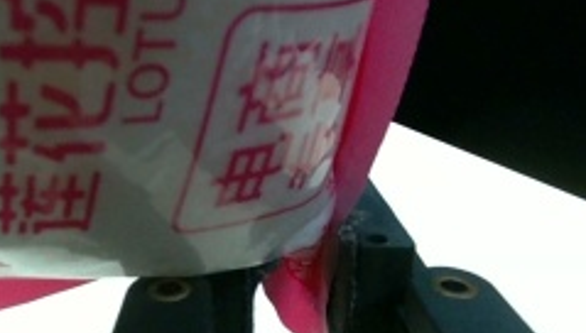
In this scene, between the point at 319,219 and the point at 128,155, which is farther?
the point at 319,219

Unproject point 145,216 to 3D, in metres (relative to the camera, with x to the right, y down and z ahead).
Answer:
(-0.019, 0.006, 0.066)

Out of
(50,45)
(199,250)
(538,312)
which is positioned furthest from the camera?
(538,312)

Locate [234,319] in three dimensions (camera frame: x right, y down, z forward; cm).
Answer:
(-0.9, 2.3, 7.8)

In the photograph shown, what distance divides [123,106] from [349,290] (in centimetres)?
4.3

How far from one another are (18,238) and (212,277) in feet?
0.089

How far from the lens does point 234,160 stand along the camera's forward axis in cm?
6.5

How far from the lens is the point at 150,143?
0.059m

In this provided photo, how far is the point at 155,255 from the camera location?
70 mm

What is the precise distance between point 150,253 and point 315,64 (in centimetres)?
3.3

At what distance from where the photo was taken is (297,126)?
0.218 feet

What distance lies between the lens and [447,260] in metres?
0.240

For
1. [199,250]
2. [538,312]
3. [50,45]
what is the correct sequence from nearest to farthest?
[50,45] < [199,250] < [538,312]

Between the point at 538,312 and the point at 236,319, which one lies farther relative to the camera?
the point at 538,312

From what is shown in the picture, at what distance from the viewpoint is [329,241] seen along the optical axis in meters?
0.083

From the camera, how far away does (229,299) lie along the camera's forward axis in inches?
3.05

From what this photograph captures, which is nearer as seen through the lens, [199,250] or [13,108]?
[13,108]

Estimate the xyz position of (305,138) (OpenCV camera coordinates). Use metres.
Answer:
(0.001, -0.004, 0.068)

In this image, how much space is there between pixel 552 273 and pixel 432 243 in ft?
0.166

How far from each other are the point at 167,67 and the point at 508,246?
235 millimetres

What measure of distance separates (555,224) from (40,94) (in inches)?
10.82

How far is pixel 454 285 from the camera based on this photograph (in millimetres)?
76

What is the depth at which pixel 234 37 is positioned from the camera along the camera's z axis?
0.054m
